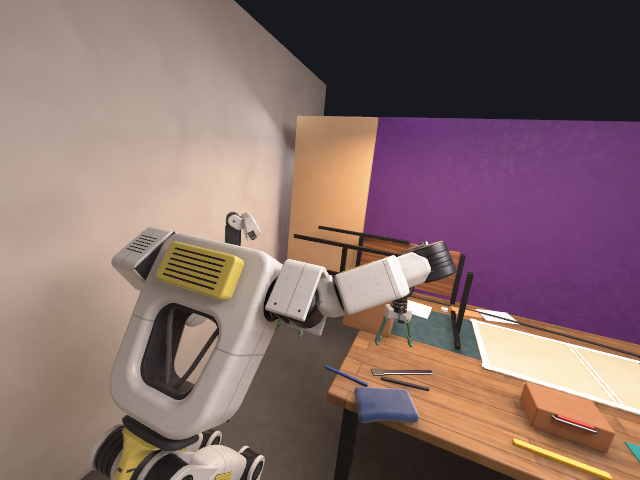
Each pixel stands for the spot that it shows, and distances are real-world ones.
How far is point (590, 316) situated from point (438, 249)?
2.664m

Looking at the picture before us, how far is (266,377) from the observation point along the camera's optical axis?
215.7 centimetres

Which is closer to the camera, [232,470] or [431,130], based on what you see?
[232,470]

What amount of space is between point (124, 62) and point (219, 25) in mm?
718

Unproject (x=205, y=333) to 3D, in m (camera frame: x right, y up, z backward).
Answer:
(-0.848, -0.692, -2.026)

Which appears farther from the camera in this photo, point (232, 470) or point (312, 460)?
point (312, 460)

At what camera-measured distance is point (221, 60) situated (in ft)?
5.629

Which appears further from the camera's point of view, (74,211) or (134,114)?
(134,114)

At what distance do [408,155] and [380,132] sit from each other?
1.200 ft

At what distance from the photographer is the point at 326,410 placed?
191.0cm

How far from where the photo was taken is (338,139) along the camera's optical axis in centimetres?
220.2

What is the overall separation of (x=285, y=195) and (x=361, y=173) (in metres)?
0.895

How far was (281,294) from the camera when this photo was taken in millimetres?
699

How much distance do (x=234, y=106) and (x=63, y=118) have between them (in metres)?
1.026

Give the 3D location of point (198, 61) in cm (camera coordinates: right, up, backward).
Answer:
(-69.5, 102.2, -156.6)

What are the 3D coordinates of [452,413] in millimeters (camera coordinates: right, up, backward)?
(504, -660, -1041)

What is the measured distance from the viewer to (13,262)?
1.002 metres

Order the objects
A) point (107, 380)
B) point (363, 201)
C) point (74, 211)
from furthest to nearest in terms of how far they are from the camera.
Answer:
point (363, 201) > point (107, 380) > point (74, 211)

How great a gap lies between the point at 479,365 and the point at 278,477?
1.206 meters

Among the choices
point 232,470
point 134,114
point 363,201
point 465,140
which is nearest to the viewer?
point 232,470

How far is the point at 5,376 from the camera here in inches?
40.86

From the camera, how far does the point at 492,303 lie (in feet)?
8.632

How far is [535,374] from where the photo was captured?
1297mm
